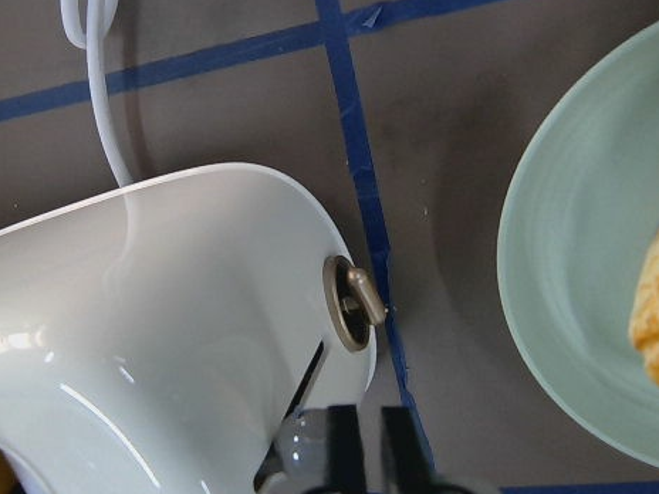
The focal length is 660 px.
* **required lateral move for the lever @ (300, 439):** Left
